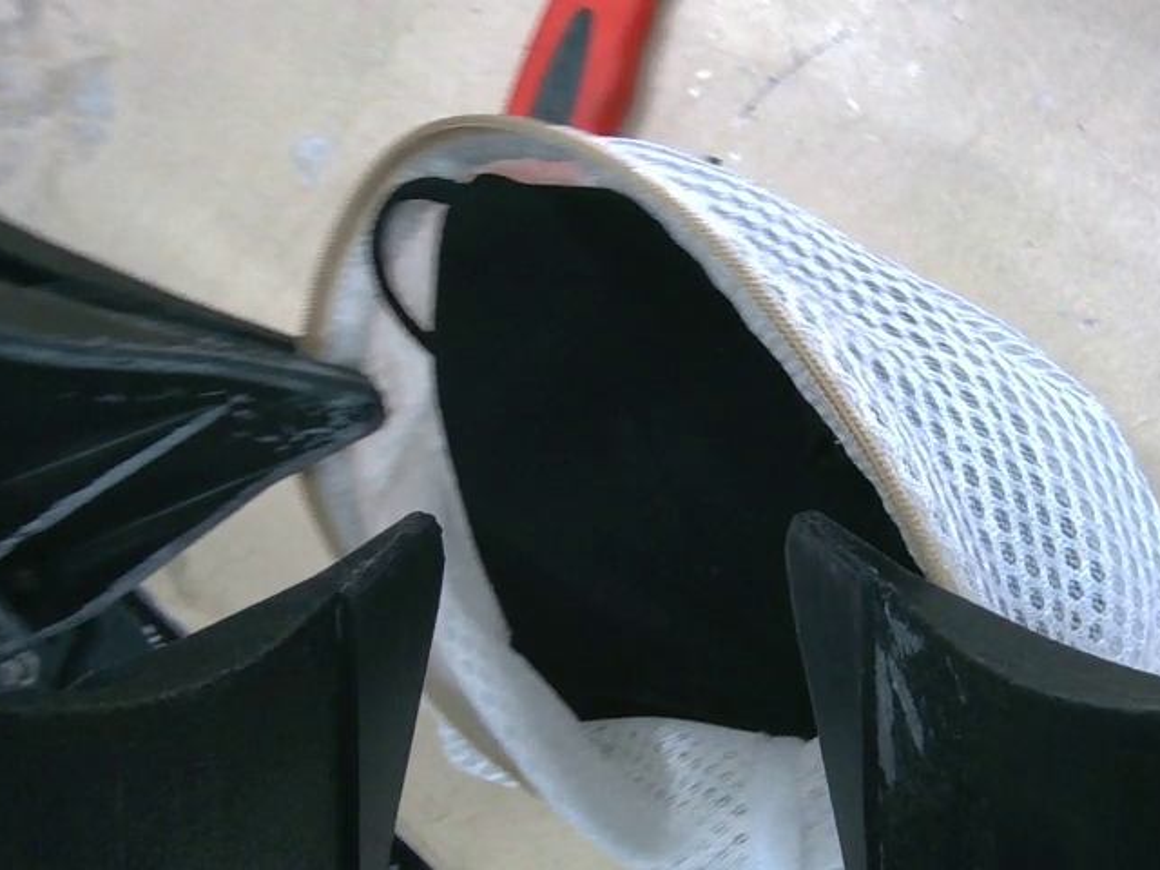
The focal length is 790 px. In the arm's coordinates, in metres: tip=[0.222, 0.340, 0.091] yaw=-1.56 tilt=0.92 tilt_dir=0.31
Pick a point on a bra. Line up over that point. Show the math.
Bra: pixel (617, 454)
Going straight down, the gripper lands at: (650, 516)
Gap right in the picture: about -0.006 m
Gap up in the picture: about 0.013 m
Picture right, in the arm's axes = (cos(yaw), sin(yaw)) = (cos(-1.56), sin(-1.56)) = (0.011, -1.000)
Picture up, in the arm's axes = (-sin(yaw), cos(yaw)) = (1.000, 0.011)
Move = gap right * picture right + gap up * picture up = -0.006 * (0.011, -1.000) + 0.013 * (1.000, 0.011) = (0.013, 0.006) m
Target = tip + move = (0.222, 0.340) + (0.013, 0.006) = (0.235, 0.346) m
Distance to move = sqrt(0.013^2 + 0.006^2) = 0.014 m
Lined up before the move (within 0.02 m)? 0.014 < 0.02, so yes
